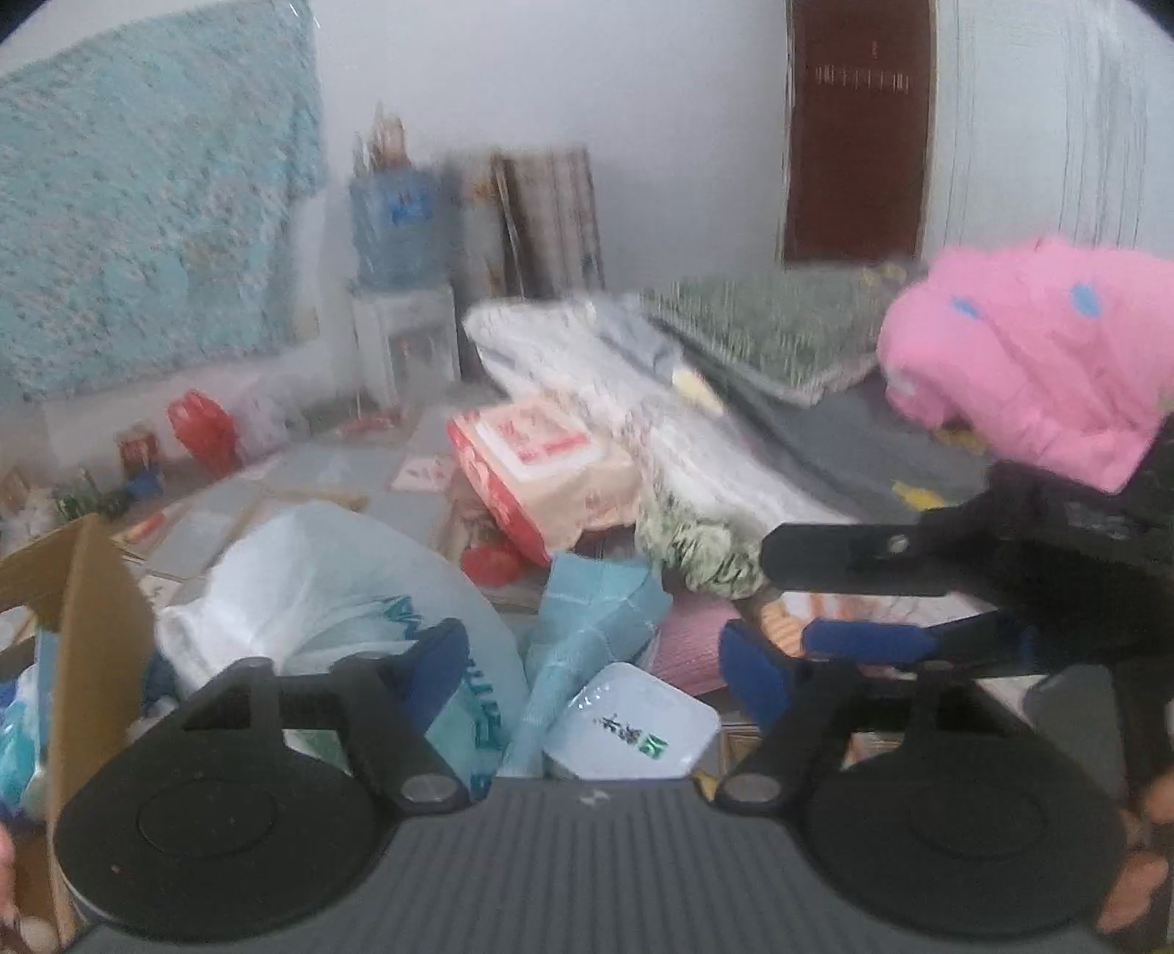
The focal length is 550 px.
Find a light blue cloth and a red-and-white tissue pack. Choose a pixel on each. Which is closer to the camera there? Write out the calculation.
Light blue cloth: at (588, 616), depth ≈ 27.0 cm
Red-and-white tissue pack: at (544, 462), depth ≈ 40.1 cm
Depths: 27.0 < 40.1
Answer: light blue cloth
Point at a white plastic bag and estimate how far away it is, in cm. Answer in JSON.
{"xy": [323, 587], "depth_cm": 22.8}
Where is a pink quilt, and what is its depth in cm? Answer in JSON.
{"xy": [1027, 366], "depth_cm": 45.9}
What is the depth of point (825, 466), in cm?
42.0
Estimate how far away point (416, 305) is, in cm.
149.3
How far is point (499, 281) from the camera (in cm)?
167.7
